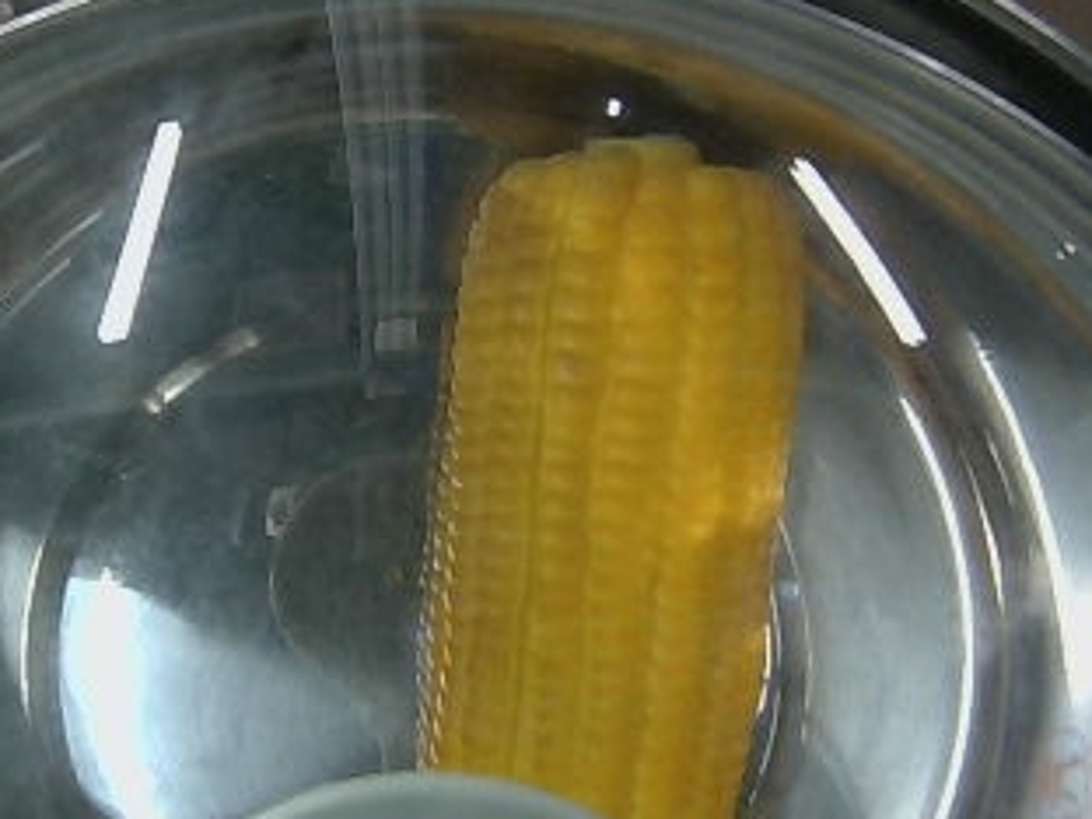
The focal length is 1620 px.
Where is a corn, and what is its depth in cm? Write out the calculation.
Pixel: (624, 348)
Edges: (436, 489), (773, 527)
Span in pixels = √((773 − 436)² + (527 − 489)²) = 339 px
True span ≈ 5.0 cm
Distance = focal length × true span ÷ span in pixels = 1620 × 5.0 ÷ 339 = 23.9 cm
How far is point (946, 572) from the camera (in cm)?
24.2
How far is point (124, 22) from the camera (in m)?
0.180
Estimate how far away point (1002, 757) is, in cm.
23.9
